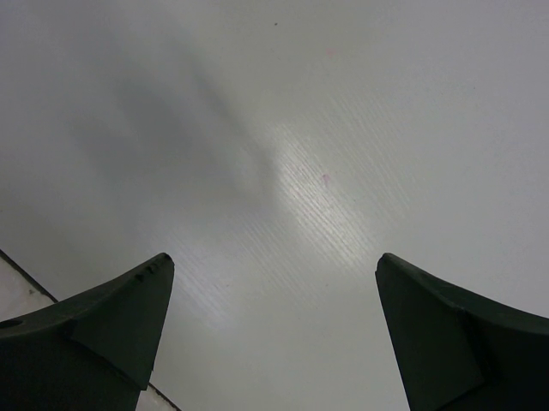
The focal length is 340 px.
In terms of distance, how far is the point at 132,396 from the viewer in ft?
0.345

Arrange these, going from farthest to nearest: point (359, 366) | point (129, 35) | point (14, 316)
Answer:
point (359, 366) → point (14, 316) → point (129, 35)

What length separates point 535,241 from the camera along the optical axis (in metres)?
0.355

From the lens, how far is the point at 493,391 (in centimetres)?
6.9

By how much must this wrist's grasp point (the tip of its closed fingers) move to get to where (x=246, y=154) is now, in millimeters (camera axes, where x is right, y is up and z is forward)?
(-26, 70, 149)

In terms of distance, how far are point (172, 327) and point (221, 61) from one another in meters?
0.247

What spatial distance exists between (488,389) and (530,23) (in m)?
0.366

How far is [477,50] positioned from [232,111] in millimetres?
231

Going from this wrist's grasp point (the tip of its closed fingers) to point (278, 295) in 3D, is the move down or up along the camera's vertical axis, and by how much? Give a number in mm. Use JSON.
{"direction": "down", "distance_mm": 63}

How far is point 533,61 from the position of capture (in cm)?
31.4

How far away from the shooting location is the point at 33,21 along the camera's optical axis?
25.5cm

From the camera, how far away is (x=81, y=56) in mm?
265

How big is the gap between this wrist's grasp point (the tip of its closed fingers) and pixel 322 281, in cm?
19.6

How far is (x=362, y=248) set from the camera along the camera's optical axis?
33.1 cm

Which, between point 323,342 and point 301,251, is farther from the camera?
point 323,342

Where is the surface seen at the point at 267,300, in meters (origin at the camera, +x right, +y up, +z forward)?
(-0.011, -0.090, 0.329)

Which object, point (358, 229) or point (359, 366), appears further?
point (359, 366)

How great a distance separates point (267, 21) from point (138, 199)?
0.186m

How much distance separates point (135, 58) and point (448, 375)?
29.3cm

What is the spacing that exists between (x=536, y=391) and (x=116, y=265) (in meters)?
0.311

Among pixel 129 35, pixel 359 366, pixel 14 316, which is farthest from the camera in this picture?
pixel 359 366

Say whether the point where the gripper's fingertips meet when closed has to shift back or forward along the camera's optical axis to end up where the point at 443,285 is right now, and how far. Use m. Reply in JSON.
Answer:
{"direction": "back", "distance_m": 0.047}

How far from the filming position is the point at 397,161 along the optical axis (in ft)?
1.041

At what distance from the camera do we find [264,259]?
0.320 meters

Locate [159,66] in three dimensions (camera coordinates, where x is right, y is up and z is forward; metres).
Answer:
(-0.098, 0.116, 0.273)

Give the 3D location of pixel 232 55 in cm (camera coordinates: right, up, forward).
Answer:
(-3.9, 12.7, 27.9)

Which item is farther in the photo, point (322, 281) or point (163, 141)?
point (322, 281)
